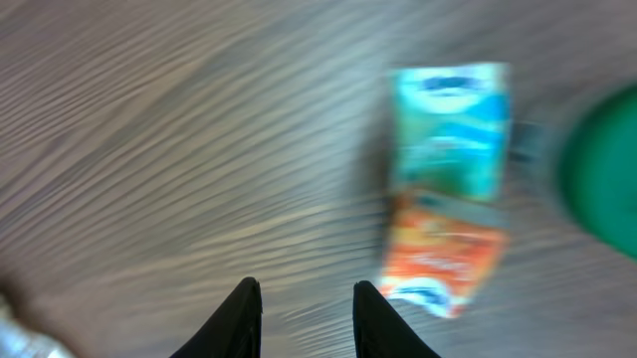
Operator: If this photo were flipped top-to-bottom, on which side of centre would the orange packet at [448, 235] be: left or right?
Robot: right
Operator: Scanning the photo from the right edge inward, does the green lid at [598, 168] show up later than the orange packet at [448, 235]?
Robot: no
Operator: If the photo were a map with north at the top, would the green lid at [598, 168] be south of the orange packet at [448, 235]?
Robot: no
